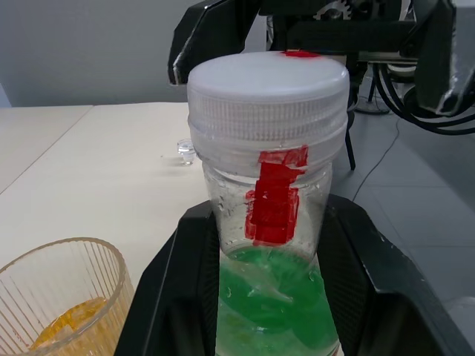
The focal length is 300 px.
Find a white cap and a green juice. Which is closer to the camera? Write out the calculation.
White cap: pixel (254, 103), depth ~ 5.5 cm
Green juice: pixel (274, 313), depth ~ 9.3 cm
Compare the depths: 5.5 < 9.3
Answer: white cap
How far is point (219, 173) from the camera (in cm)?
6.8
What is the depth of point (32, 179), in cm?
39.6
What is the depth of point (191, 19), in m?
0.086
